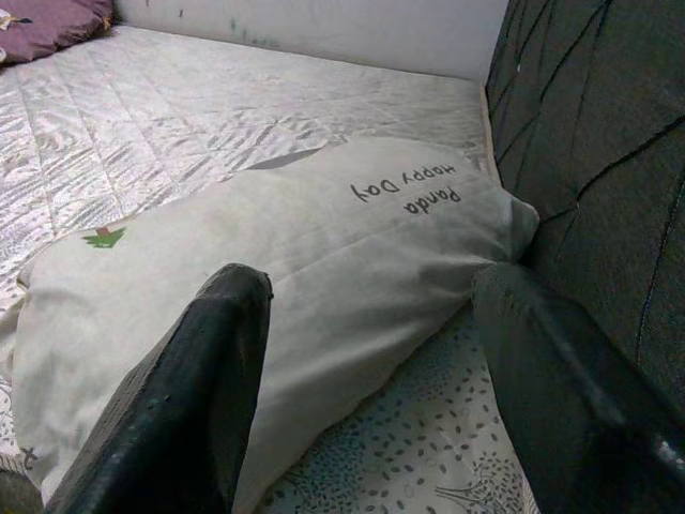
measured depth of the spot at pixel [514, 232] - 56.0 cm.
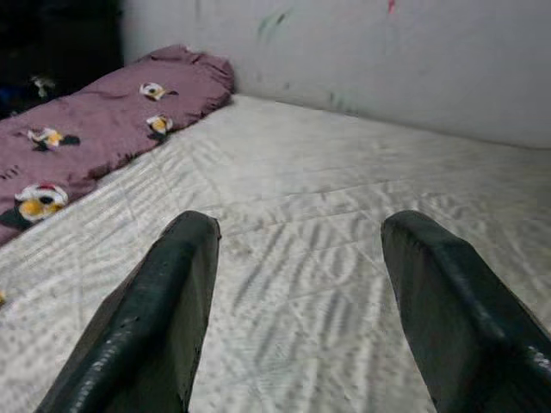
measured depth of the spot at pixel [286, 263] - 63.5 cm.
